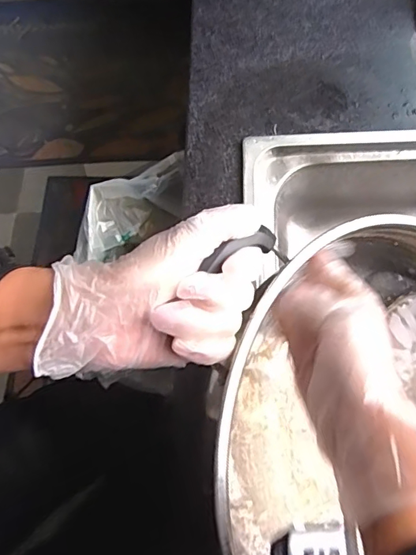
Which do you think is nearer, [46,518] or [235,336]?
[235,336]

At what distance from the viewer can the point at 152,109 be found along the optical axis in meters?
1.39

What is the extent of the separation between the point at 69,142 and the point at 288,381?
1189 mm

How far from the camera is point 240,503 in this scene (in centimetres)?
39.2

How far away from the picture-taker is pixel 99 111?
55.42 inches

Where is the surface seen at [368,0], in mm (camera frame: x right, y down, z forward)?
(213, -365, 513)

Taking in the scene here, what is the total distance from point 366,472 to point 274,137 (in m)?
0.36

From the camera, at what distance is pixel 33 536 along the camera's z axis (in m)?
0.70

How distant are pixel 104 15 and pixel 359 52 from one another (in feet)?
3.94

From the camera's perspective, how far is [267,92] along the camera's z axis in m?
0.52

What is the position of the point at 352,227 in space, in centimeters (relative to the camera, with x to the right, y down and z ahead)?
(10.5, -3.6, 32.2)

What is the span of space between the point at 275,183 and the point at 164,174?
0.15 meters

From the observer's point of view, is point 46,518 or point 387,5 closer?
point 387,5

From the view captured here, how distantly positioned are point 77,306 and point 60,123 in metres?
1.29

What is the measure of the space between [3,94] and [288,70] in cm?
120.3

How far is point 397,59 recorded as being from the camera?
1.643 ft

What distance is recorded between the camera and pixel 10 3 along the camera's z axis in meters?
1.43

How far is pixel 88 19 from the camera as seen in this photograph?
4.661ft

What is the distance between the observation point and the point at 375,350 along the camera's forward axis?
26.3 centimetres

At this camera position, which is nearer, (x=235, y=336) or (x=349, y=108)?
(x=235, y=336)

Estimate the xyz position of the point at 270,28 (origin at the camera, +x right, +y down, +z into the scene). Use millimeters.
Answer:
(78, -321, 529)

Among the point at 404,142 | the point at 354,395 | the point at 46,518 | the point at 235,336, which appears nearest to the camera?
the point at 354,395

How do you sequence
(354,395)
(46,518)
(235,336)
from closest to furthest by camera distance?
(354,395)
(235,336)
(46,518)
